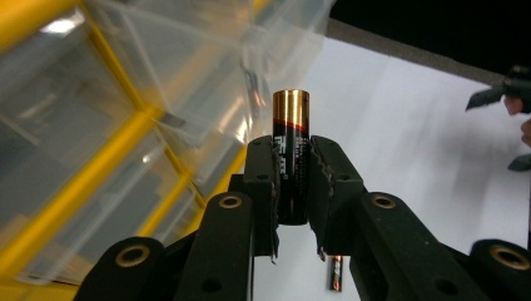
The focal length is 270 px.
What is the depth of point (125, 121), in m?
0.18
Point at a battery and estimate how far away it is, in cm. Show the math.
Pixel: (291, 144)
Edge pixels: (291, 90), (291, 225)
Size in the image = 225 - 90 = 135 px
Actual size ≈ 4.5 cm
Depth = focal length · actual size / size in the image = 270 · 4.5 / 135 = 9.0 cm
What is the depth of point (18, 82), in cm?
11.2
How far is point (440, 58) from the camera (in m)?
1.25
